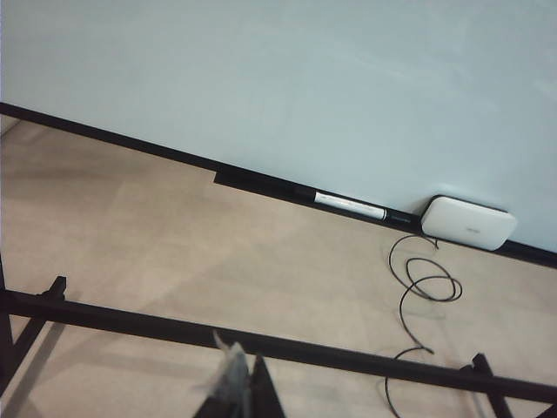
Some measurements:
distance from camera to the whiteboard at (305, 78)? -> 46.8 centimeters
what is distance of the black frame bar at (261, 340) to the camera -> 73.5 centimeters
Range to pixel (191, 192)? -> 163.0 centimeters
